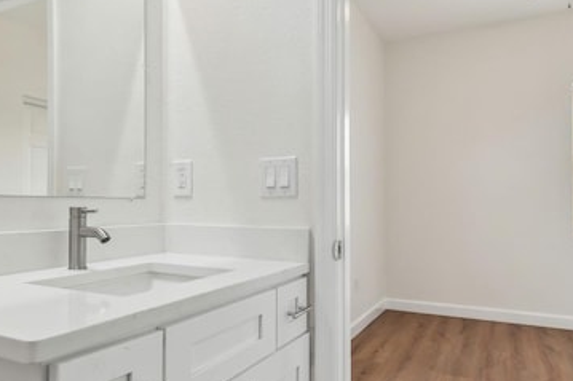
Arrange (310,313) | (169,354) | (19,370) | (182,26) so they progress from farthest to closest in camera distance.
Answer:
(182,26)
(310,313)
(169,354)
(19,370)

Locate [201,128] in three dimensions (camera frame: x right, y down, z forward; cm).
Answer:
(-28, -20, 157)

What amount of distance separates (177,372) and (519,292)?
4072 millimetres

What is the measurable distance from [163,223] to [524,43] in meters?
3.84

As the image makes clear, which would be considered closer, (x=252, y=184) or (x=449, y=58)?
(x=252, y=184)

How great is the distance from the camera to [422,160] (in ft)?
15.3

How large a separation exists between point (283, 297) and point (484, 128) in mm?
3724

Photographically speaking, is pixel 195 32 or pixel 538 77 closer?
pixel 195 32

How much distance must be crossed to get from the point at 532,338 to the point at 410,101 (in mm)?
2252

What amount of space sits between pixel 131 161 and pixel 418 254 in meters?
3.60

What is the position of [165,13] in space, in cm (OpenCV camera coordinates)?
(-42, -61, 166)

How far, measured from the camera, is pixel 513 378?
9.59 ft

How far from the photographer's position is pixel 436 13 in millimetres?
4129

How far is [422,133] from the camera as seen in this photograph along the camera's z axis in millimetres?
4652

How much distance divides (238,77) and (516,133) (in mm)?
3490

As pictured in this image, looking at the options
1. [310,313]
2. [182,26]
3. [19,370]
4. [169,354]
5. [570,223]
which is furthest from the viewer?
[570,223]

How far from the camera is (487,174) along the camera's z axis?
441 cm

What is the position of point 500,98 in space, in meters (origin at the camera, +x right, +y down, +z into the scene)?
(1.79, -0.77, 4.39)

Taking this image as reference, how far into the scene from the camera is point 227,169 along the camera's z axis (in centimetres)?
151

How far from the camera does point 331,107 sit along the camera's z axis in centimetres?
135

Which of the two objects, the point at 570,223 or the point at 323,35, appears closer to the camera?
the point at 323,35

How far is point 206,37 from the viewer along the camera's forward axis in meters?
1.57

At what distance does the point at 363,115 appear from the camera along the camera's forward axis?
408 centimetres
